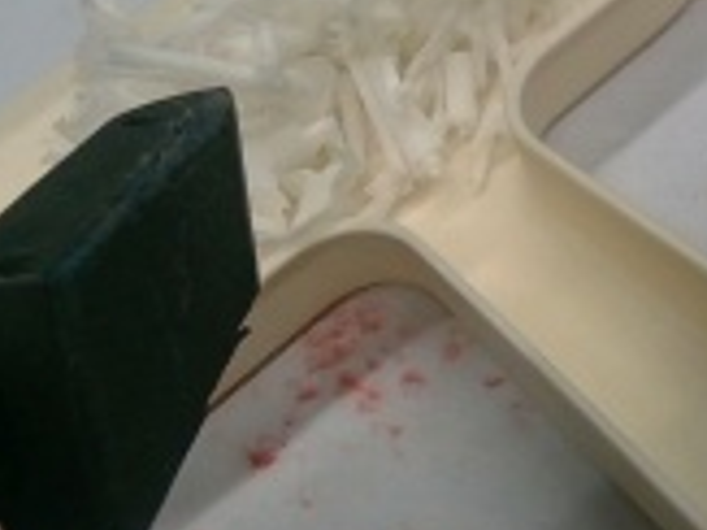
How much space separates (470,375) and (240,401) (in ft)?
0.126

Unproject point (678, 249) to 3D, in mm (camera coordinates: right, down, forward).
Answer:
(49, -2, 137)

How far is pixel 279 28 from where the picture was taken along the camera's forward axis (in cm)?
16.0

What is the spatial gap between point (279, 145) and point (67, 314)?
0.092 metres

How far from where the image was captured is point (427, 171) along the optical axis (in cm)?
16.3

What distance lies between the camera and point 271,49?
0.522 feet

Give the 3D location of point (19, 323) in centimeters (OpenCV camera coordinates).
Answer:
(-2.3, 0.4, 7.3)

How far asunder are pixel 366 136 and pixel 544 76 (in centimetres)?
3.2

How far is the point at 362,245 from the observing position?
0.493 feet

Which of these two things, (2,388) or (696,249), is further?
(696,249)

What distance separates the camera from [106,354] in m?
0.077

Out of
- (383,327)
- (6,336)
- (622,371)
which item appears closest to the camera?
(6,336)

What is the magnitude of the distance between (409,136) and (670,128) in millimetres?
45

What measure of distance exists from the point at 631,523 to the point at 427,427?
34mm

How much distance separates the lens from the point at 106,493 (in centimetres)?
7.8

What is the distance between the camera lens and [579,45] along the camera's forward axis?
15.4cm

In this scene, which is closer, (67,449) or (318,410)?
(67,449)

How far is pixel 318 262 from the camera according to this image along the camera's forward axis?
15.2 centimetres

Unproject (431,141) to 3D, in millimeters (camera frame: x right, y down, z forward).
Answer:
(14, -21, 163)

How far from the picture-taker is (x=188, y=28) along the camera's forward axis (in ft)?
0.543

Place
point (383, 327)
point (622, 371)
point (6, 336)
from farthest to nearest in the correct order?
1. point (383, 327)
2. point (622, 371)
3. point (6, 336)
